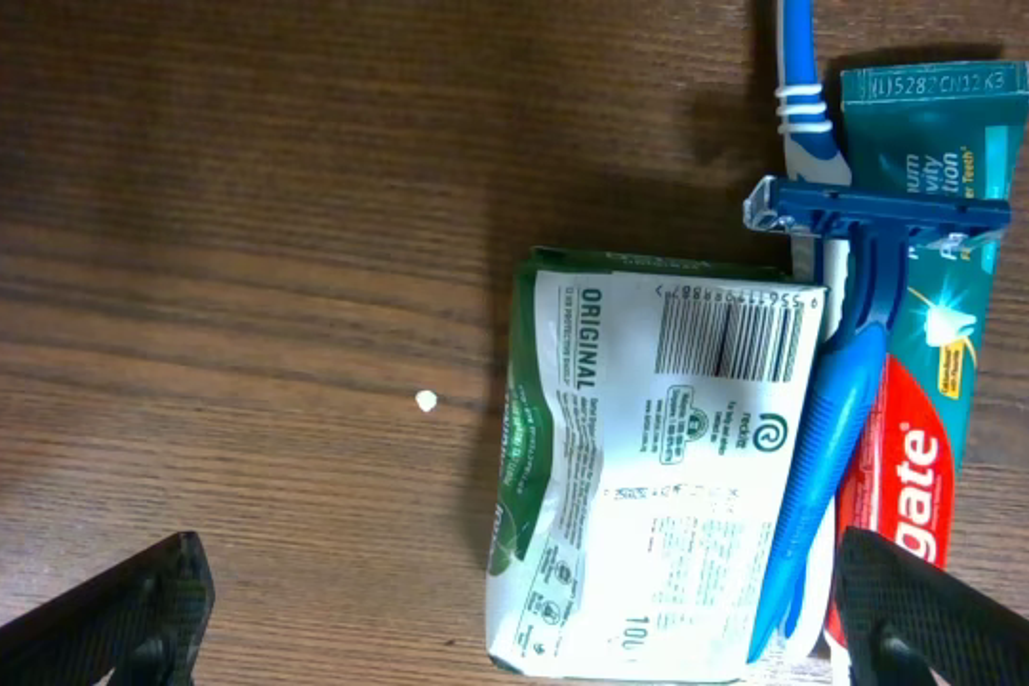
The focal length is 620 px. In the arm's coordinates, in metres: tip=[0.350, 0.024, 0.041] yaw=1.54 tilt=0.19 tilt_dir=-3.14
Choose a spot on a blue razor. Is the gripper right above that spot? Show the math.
Blue razor: pixel (887, 221)
Where the gripper would land: (508, 468)
Error right in the picture ≈ 0.066 m
Error up in the picture ≈ 0.051 m
Picture right, in the arm's axes = (cos(yaw), sin(yaw)) = (cos(1.54), sin(1.54)) = (0.031, 1.000)
Picture up, in the arm's axes = (-sin(yaw), cos(yaw)) = (-1.000, 0.031)
Move = error right × picture right + error up × picture up = 0.066 × (0.031, 1.000) + 0.051 × (-1.000, 0.031) = (-0.049, 0.068) m
New position = tip + move = (0.350, 0.024) + (-0.049, 0.068) = (0.301, 0.092) m
Length of the move = √((-0.049)² + 0.068²) = 0.084 m
Lined up (within 0.02 m)? 0.084 ≥ 0.02, so no
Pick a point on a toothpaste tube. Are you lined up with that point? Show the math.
Toothpaste tube: pixel (934, 115)
Where the gripper would land: (508, 468)
Error right in the picture ≈ 0.082 m
Error up in the picture ≈ 0.072 m
Picture right, in the arm's axes = (cos(yaw), sin(yaw)) = (cos(1.54), sin(1.54)) = (0.031, 1.000)
Picture up, in the arm's axes = (-sin(yaw), cos(yaw)) = (-1.000, 0.031)
Move = error right × picture right + error up × picture up = 0.082 × (0.031, 1.000) + 0.072 × (-1.000, 0.031) = (-0.069, 0.084) m
New position = tip + move = (0.350, 0.024) + (-0.069, 0.084) = (0.281, 0.108) m
Length of the move = √((-0.069)² + 0.084²) = 0.109 m
Lined up (within 0.02 m)? 0.109 ≥ 0.02, so no
